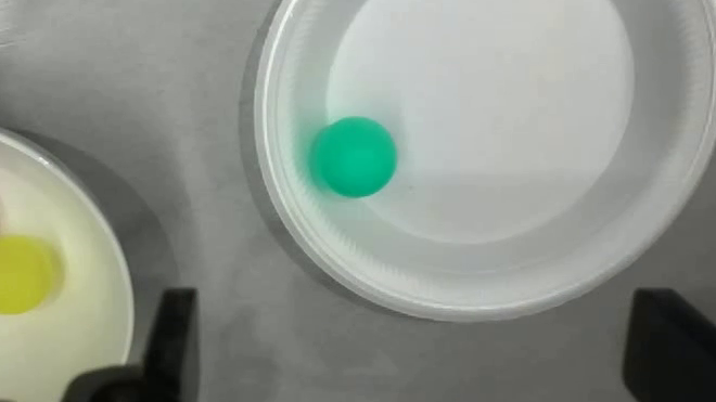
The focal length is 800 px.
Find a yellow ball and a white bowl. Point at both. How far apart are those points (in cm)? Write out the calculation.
Yellow ball: pixel (13, 261), depth ≈ 39.0 cm
White bowl: pixel (499, 20), depth ≈ 38.9 cm
Offset across the image ≈ 26.6 cm
Depth offset = 39.0 - 38.9 = 0.1 cm
Distance = √(offset across the image² + depth offset²) = √(26.6² + 0.1²) = 26.6 cm
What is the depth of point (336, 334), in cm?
44.9
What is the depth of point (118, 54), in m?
0.397
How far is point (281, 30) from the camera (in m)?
0.372
